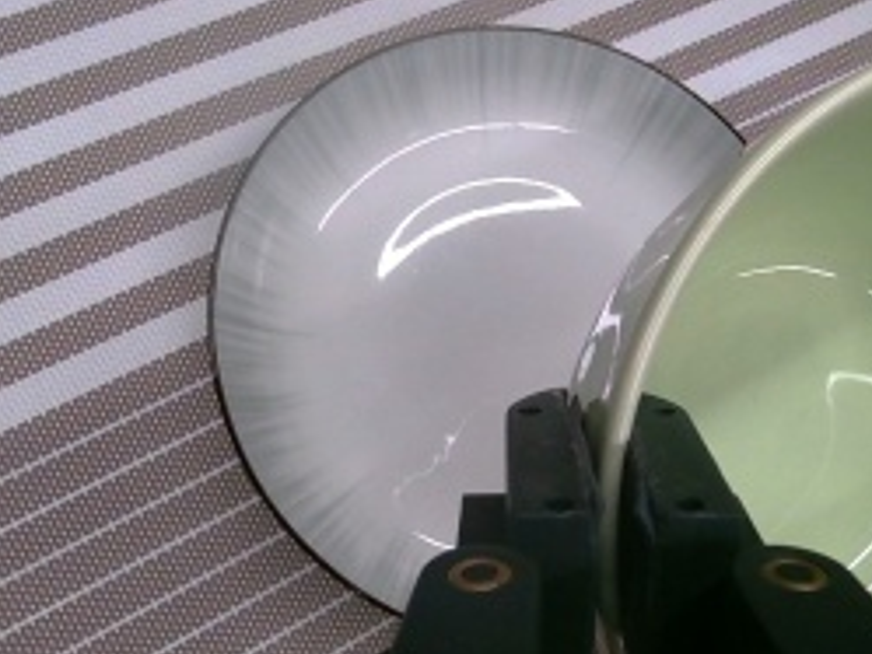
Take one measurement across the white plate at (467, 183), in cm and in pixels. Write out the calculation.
Real size: about 16.0 cm
Edge pixels: (262, 484), (581, 41)
Size in the image = sqrt((581 - 262)^2 + (484 - 41)^2) = 546 px
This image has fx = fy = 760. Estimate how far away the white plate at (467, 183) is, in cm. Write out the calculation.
Distance from the camera = focal length * real size / size in the image = 760 * 16.0 / 546 = 22.3 cm
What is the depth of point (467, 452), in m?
0.233
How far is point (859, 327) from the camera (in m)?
0.176
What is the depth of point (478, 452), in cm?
23.3
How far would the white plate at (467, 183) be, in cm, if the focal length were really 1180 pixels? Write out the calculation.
Distance from the camera = focal length * real size / size in the image = 1180 * 16.0 / 546 = 34.6 cm
